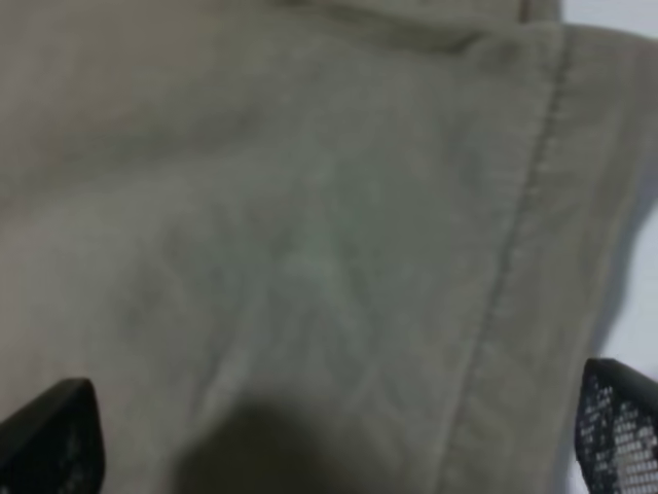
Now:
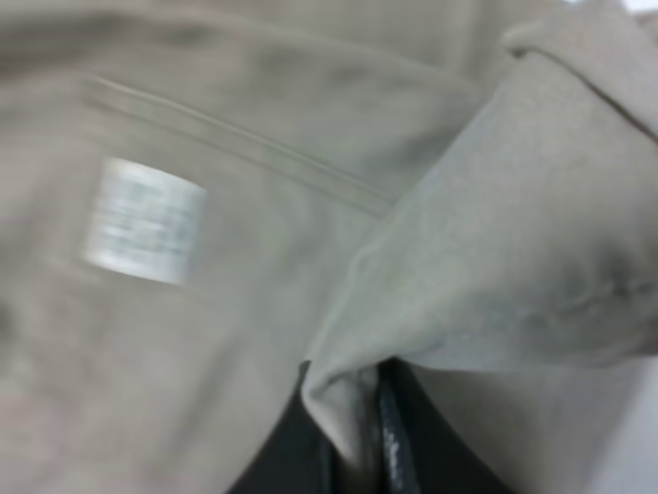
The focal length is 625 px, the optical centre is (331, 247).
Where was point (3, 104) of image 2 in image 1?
out of view
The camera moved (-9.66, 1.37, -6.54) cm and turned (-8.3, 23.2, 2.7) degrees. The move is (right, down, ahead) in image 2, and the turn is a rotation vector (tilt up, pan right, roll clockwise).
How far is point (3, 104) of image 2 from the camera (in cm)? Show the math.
Match in image 1: out of view, so can't triangulate
Depth ≈ 19.6 cm
